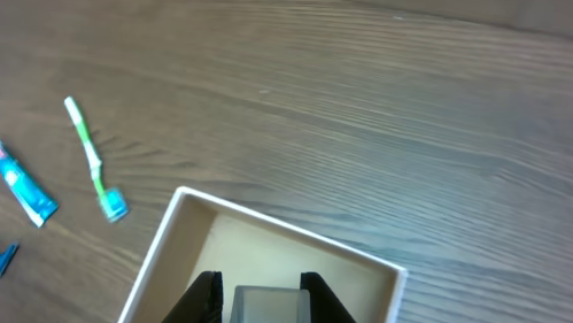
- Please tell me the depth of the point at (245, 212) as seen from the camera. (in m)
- Estimated at 0.301 m.
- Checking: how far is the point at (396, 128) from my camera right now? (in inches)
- It's about 16.1 in away.
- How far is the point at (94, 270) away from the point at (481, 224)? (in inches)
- Somewhere around 15.9 in.
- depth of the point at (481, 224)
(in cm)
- 36.6 cm.
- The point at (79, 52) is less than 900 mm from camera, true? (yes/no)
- yes
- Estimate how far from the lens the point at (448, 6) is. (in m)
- Somewhere near 0.422 m.
